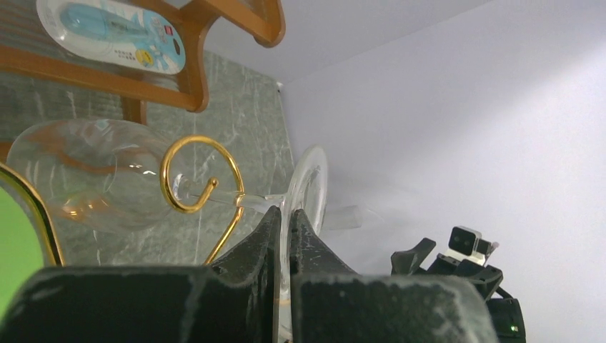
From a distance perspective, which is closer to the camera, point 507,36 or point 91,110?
point 91,110

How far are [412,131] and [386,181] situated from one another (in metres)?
0.15

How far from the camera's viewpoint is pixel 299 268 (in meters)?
0.08

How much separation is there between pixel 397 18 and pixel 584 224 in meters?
0.64

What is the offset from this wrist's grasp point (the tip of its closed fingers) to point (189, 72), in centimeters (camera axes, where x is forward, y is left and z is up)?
(26.8, 14.7, 15.5)

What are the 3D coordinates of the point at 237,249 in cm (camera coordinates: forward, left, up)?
(9.1, 1.9, -2.2)

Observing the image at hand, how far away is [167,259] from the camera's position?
19.95 inches

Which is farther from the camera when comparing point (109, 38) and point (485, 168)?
point (485, 168)

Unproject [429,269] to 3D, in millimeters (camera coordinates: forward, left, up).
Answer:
(514, -214, -161)

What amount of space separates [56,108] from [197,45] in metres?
0.21

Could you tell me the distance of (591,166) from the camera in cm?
67.5

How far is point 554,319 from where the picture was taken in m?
0.71

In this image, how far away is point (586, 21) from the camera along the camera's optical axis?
0.67m

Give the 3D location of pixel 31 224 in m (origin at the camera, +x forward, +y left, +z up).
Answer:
(0.087, 0.078, -0.014)

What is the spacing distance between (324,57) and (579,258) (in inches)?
31.17

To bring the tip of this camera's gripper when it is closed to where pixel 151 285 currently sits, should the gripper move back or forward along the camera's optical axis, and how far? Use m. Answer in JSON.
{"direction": "back", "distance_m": 0.117}

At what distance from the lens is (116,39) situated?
1.084 feet

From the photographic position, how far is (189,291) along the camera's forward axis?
1.29 inches

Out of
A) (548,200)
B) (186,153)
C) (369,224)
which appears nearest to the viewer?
(186,153)

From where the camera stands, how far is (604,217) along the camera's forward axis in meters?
0.67

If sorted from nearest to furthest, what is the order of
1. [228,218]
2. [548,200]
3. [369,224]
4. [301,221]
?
[301,221] < [228,218] < [548,200] < [369,224]

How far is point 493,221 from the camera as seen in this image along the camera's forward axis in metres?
0.76

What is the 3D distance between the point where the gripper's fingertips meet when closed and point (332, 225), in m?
0.64

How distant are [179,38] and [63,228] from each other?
0.943 feet

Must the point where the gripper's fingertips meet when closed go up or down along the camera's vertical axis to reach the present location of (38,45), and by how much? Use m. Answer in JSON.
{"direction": "up", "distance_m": 0.130}

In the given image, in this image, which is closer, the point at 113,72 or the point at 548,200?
the point at 113,72

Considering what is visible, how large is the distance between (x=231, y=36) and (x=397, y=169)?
547 mm
